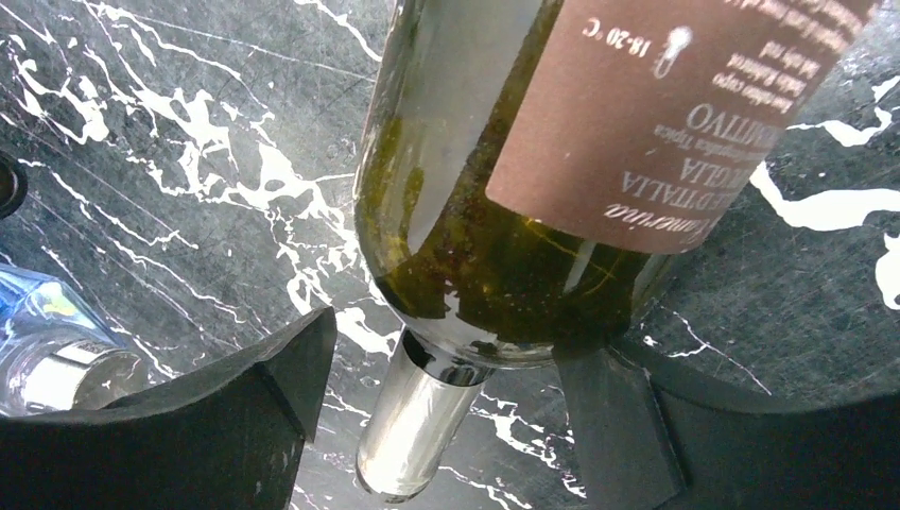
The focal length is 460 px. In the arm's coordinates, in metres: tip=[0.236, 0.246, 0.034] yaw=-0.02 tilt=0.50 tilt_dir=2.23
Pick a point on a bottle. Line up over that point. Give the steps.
Bottle: at (576, 122)
Where the gripper would land: (445, 318)
Offset right in the picture ≈ 0.036 m
Offset up in the picture ≈ 0.074 m
Picture right, in the arm's axes = (cos(yaw), sin(yaw)) = (cos(-0.02), sin(-0.02)) = (1.000, -0.020)
Picture up, in the arm's axes = (-sin(yaw), cos(yaw)) = (0.020, 1.000)
Move = offset right × picture right + offset up × picture up = 0.036 × (1.000, -0.020) + 0.074 × (0.020, 1.000) = (0.037, 0.073) m
New position = tip + move = (0.236, 0.246) + (0.037, 0.073) = (0.273, 0.319) m
Distance to move = √(0.037² + 0.073²) = 0.082 m
Lined up already (within 0.02 m)? 0.082 ≥ 0.02, so no
